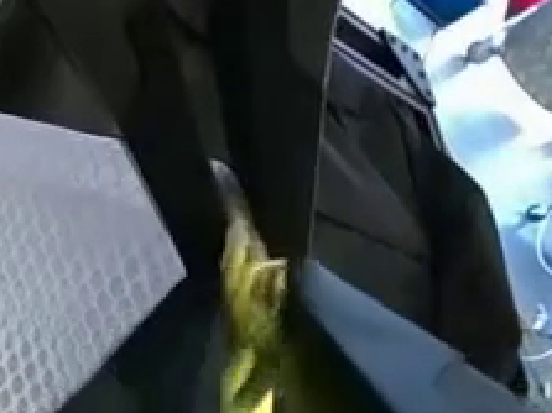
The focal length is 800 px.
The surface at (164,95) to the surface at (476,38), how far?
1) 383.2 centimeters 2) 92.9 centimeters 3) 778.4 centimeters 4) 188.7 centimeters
1

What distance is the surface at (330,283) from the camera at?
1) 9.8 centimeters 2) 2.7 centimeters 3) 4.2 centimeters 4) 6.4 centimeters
1

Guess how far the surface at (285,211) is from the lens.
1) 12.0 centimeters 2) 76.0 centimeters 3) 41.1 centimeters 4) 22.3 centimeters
1

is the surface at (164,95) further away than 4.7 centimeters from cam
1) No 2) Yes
2

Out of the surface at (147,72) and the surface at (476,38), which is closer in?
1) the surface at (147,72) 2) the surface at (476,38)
1

